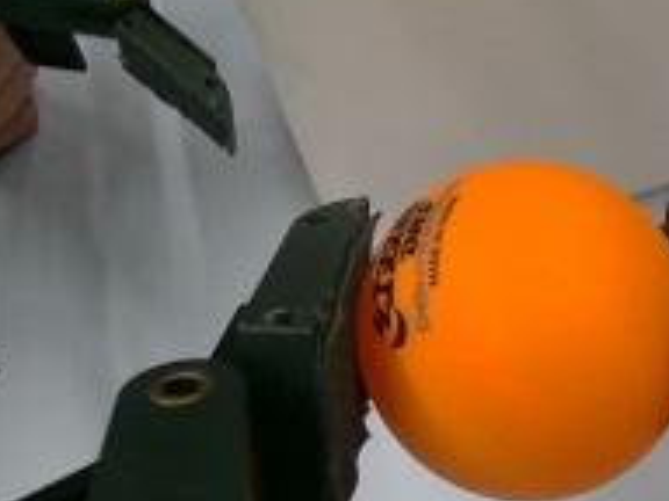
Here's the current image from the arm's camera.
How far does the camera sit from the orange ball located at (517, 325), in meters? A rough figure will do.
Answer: 0.06 m.
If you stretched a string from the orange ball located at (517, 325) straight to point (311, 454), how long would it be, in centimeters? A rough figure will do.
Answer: 2 cm.
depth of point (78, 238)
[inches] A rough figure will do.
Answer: 11 in.
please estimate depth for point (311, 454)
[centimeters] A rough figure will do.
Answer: 7 cm.
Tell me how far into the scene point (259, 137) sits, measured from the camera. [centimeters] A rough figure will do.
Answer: 28 cm.
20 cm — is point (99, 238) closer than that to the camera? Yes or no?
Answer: No.
